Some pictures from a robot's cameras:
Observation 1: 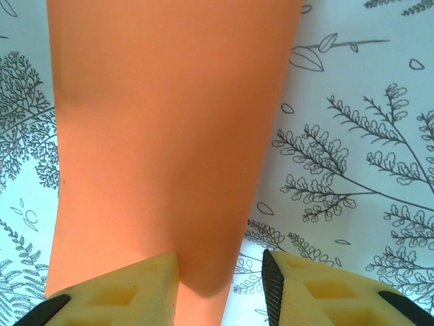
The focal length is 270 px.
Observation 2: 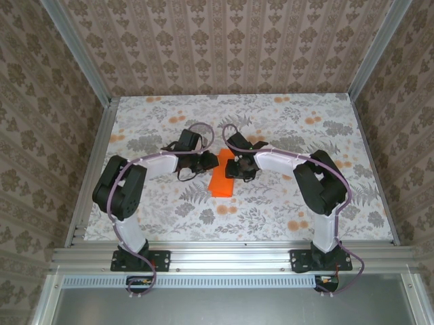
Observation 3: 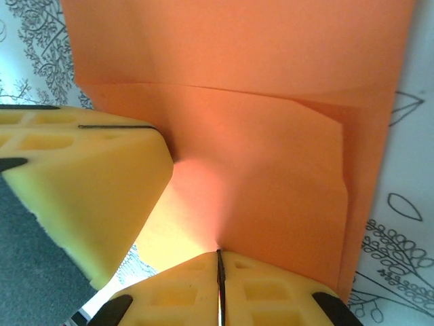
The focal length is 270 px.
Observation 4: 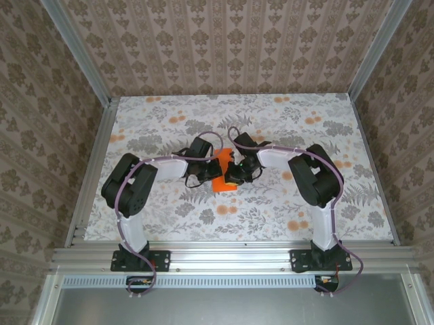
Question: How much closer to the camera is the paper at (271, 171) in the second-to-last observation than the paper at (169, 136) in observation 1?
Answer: 3.7 centimeters

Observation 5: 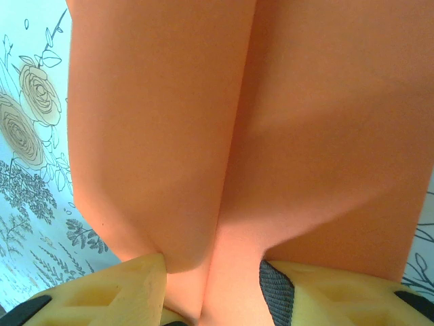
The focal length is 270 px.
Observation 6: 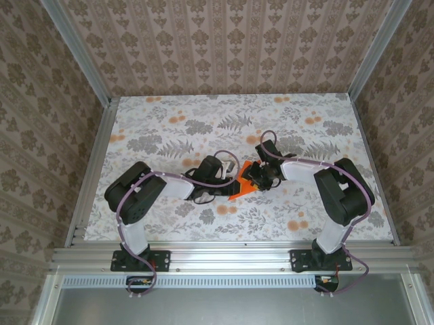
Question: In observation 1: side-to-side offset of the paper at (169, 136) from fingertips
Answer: 2.0 centimeters to the left

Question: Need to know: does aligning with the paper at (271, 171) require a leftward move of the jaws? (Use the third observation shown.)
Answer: no

